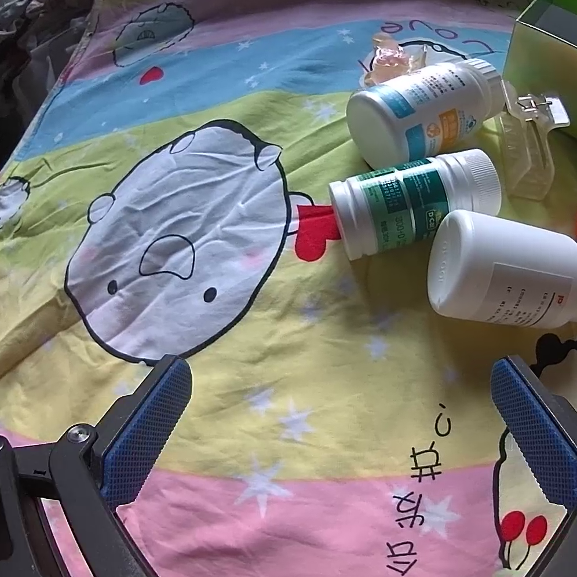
Q: Suppose a caption reads 'the green-labelled white pill bottle at (395, 206) appears on the right side of the plain white plastic bottle at (491, 269)'. Is the caption in error?
[A] no [B] yes
A: B
Q: If the gripper were lined up over the plain white plastic bottle at (491, 269) but meant to reach the green-labelled white pill bottle at (395, 206), which way should it shift in the image, right or left?
[A] right [B] left
A: B
